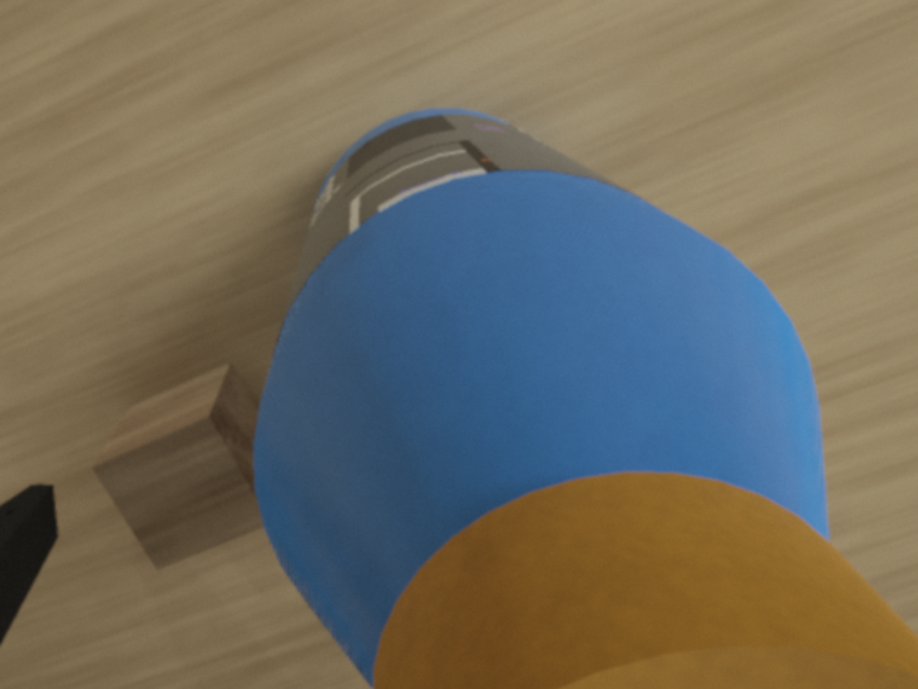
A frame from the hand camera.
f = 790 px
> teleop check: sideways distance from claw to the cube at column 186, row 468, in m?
0.019 left
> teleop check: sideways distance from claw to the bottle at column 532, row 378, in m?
0.023 right
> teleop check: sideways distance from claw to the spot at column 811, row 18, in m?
0.095 right
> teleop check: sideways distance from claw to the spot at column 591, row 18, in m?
0.055 right
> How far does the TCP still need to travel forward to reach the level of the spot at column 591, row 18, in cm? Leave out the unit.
1.5
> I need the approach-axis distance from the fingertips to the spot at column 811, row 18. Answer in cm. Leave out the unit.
1.4
